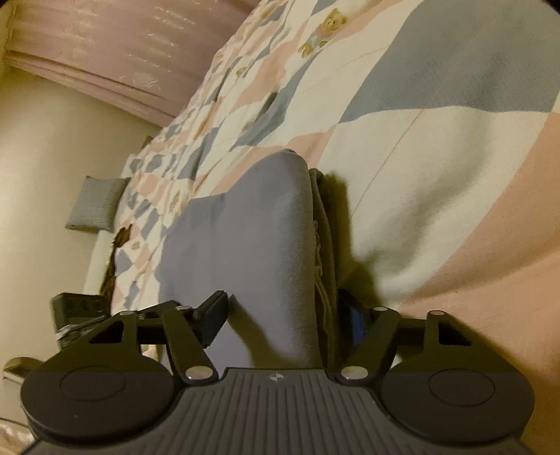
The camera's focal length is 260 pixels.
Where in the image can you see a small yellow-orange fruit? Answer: I can't find the small yellow-orange fruit in this picture.
Given point <270, 306> and point <92, 272>, return the one closer to the camera. Answer: Point <270, 306>.
